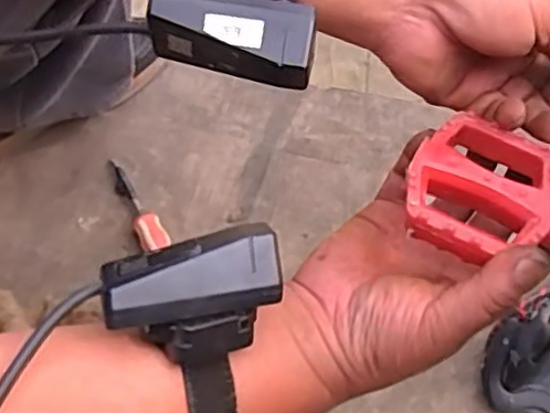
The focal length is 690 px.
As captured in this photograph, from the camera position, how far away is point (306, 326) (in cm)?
33.4

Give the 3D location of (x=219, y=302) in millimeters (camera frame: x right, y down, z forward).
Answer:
(-21, 38, 297)

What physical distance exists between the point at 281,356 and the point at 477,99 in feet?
0.541

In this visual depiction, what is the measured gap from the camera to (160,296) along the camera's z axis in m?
0.291

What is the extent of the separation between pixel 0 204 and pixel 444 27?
0.600 metres

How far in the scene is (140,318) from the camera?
0.951 feet

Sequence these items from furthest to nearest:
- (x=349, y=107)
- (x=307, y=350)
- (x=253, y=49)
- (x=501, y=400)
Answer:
(x=349, y=107) > (x=501, y=400) > (x=307, y=350) > (x=253, y=49)

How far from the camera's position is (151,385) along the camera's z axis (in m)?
0.298

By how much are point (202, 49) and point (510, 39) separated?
0.461 ft

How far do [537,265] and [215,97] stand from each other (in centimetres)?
53.6

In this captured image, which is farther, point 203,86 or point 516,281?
point 203,86

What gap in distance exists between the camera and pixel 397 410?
0.653 metres

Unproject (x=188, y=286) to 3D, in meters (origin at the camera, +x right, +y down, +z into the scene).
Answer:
(-0.033, 0.031, 0.294)

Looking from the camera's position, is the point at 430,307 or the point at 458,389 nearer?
the point at 430,307

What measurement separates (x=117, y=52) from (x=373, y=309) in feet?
1.318

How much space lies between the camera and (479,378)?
0.642m

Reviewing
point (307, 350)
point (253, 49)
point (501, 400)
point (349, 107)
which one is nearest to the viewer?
point (253, 49)

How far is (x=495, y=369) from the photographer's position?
609mm

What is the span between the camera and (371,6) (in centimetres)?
30.8

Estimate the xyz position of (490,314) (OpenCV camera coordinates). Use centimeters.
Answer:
(9.5, 4.8, 29.8)

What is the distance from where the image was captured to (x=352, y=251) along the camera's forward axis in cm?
35.8

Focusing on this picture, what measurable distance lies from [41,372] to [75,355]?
0.047 feet
